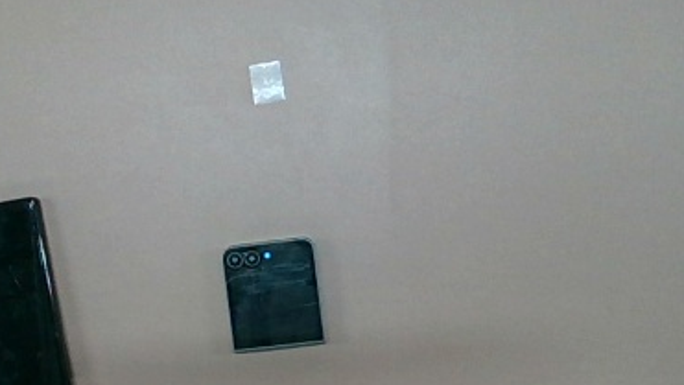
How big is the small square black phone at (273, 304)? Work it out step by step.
Physical size ≈ 8.3 cm
Edge pixels: (266, 243), (279, 347)
Size in pixels = √((279 - 266)² + (347 - 243)²) = 105 px
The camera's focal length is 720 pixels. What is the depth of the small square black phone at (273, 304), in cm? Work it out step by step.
Distance from the camera = focal length · physical size / size in pixels = 720 · 8.3 / 105 = 56.9 cm
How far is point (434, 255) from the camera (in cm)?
55.0
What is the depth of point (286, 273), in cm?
55.6
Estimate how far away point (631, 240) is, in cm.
53.9
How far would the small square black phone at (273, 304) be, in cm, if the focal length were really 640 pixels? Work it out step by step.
Distance from the camera = focal length · physical size / size in pixels = 640 · 8.3 / 105 = 50.6 cm
